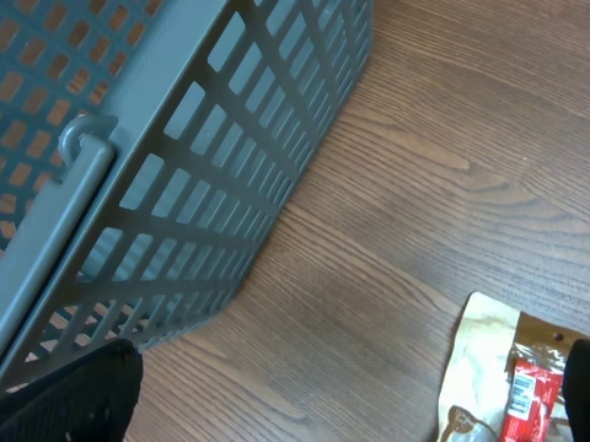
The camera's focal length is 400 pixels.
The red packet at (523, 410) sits 0.314 metres from the camera.
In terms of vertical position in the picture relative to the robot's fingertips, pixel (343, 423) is further down.
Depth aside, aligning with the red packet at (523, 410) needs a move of 0.141 metres right and 0.201 metres down.
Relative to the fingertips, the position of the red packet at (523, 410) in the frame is lower.
